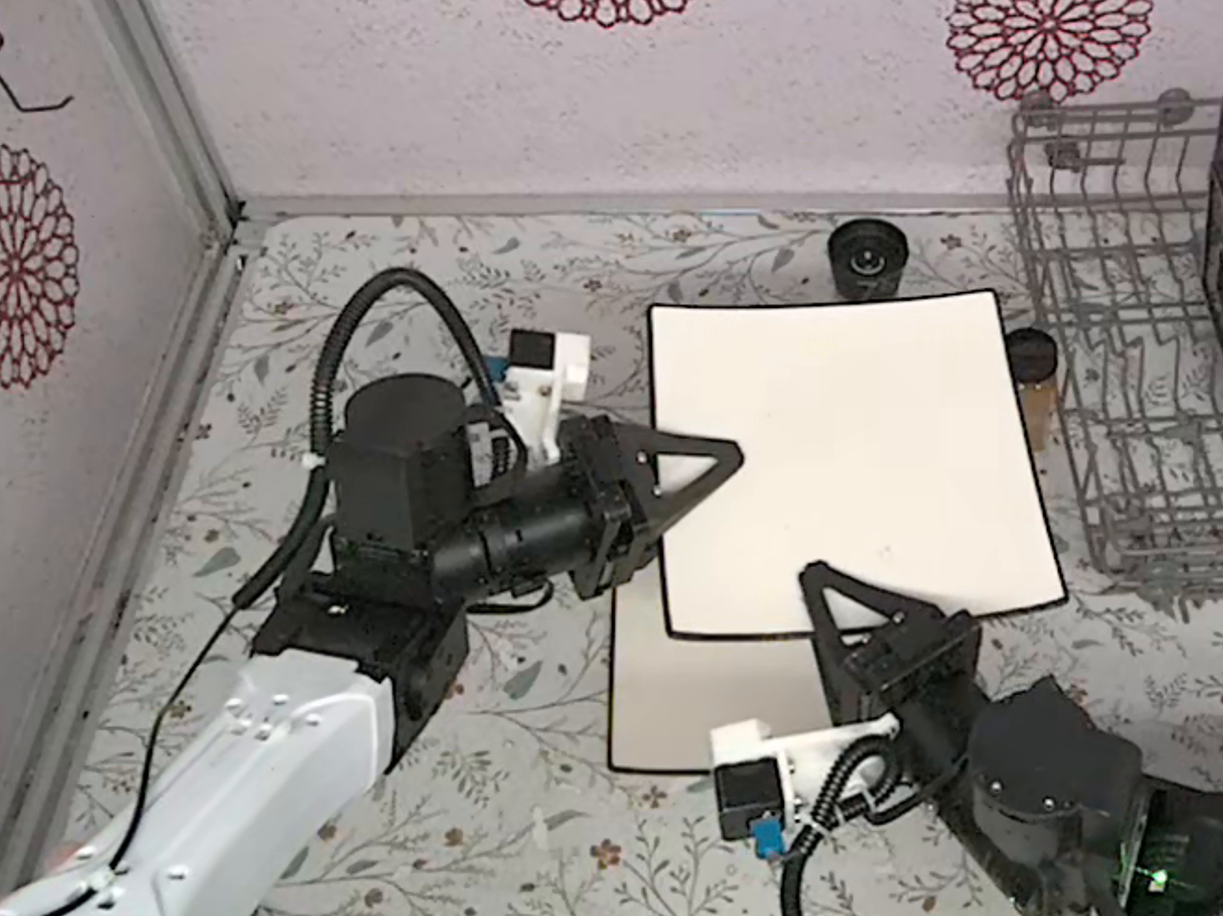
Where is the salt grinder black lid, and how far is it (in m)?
(857, 242), 1.044 m
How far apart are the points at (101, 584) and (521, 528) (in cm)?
52.6
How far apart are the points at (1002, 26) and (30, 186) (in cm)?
75.4
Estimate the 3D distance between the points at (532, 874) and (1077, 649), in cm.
39.0
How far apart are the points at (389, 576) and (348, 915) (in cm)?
31.9
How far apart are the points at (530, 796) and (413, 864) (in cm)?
8.1
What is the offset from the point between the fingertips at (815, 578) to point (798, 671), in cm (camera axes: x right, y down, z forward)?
-0.9, 4.3, -3.0
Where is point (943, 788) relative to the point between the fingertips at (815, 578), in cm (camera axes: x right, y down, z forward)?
6.0, 8.1, -10.2
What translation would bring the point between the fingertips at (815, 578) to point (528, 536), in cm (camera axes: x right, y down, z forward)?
-14.6, -3.0, -4.7
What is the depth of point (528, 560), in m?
0.71
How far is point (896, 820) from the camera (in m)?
0.65
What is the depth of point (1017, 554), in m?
0.74
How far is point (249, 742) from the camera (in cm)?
54.3
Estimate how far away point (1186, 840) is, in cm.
60.6
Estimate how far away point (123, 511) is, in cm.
109.2
